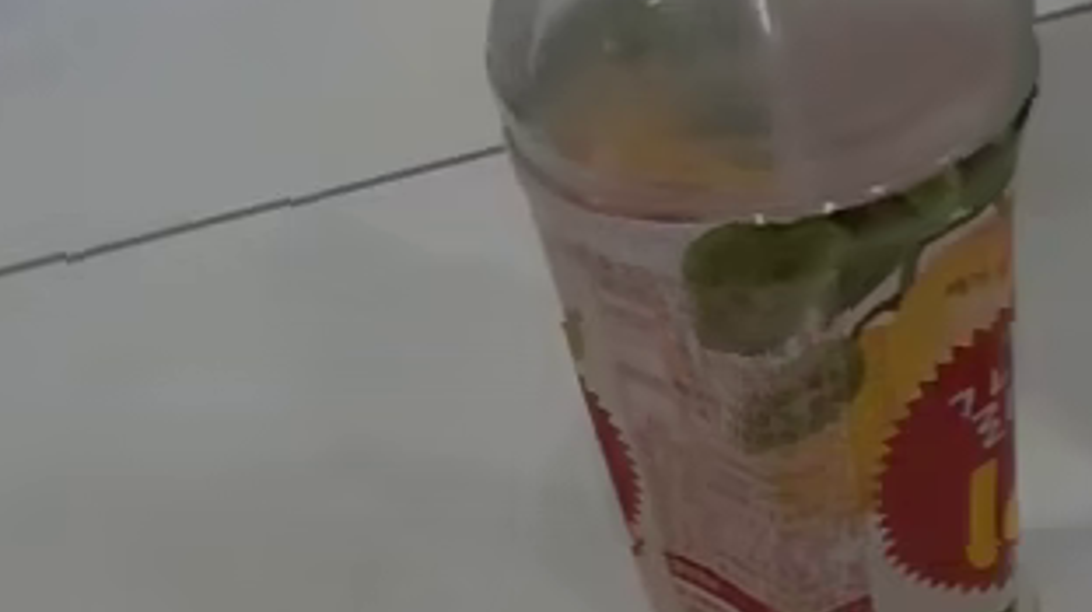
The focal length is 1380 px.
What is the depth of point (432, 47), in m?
0.475
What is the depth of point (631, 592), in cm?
29.7
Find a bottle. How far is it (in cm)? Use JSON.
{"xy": [761, 78], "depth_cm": 14.8}
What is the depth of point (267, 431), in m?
0.352
